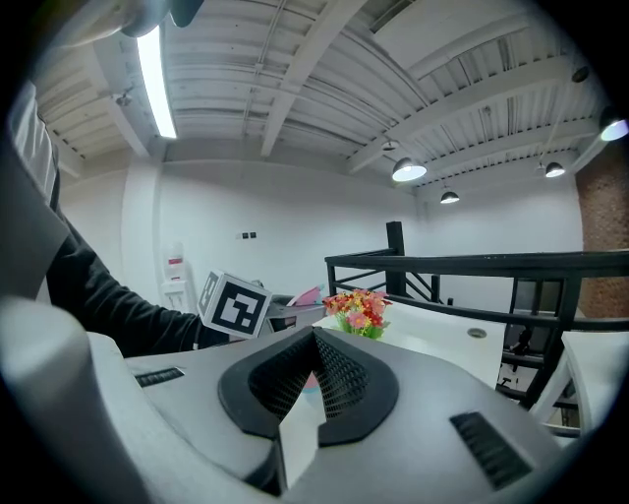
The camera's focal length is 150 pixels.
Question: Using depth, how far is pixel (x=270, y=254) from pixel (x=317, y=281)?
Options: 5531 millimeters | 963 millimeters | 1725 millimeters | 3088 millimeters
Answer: 963 millimeters

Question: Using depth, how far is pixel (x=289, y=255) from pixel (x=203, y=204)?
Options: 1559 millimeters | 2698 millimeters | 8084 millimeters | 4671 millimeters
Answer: 1559 millimeters

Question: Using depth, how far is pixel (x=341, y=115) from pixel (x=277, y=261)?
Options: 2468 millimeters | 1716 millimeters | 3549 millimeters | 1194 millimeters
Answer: 2468 millimeters

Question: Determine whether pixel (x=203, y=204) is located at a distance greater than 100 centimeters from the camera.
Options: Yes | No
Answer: Yes

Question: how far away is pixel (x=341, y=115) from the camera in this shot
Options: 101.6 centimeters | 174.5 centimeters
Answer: 174.5 centimeters

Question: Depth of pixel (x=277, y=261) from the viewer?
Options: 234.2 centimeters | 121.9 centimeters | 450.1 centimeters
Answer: 234.2 centimeters

